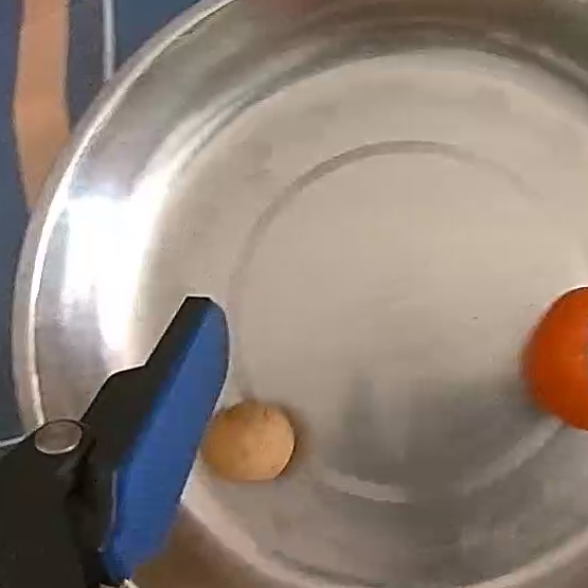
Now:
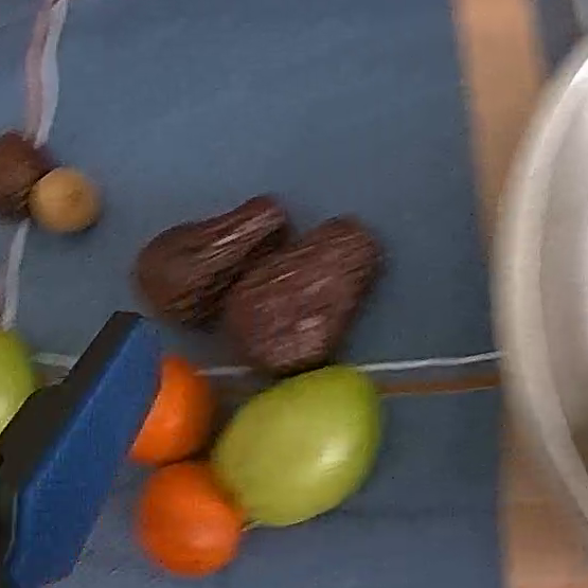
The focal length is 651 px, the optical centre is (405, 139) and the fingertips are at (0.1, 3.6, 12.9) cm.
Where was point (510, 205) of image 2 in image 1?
[16, 303]
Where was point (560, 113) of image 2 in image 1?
[54, 208]
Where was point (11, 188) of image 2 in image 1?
out of view
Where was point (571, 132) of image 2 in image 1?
[63, 224]
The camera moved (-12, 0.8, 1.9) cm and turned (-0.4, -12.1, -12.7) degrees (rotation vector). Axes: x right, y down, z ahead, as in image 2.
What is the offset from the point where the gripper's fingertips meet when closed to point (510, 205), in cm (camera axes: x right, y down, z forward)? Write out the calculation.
In image 1: (16, 303)
Lens distortion: too large to triangulate
Estimated depth ~ 17.5 cm
Right of the camera = (x - centre x) * depth / focal length = (510 - 405) * 17.5 / 651 = 2.8 cm
Down from the camera = (y - centre y) * depth / focal length = (205 - 139) * 17.5 / 651 = 1.8 cm
From the fingertips = (right, down, depth) - fingertips = (2.8, 1.8, 17.5) - (0.1, 3.6, 12.9) = (2.7, -1.8, 4.6) cm
Between the fingers? no
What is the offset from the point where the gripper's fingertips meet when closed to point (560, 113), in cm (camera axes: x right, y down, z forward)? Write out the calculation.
In image 1: (54, 208)
Lens distortion: too large to triangulate
Estimated depth ~ 18.5 cm
Right of the camera = (x - centre x) * depth / focal length = (560 - 405) * 18.5 / 651 = 4.4 cm
Down from the camera = (y - centre y) * depth / focal length = (113 - 139) * 18.5 / 651 = -0.7 cm
From the fingertips = (right, down, depth) - fingertips = (4.4, -0.7, 18.5) - (0.1, 3.6, 12.9) = (4.3, -4.3, 5.6) cm
Between the fingers? no
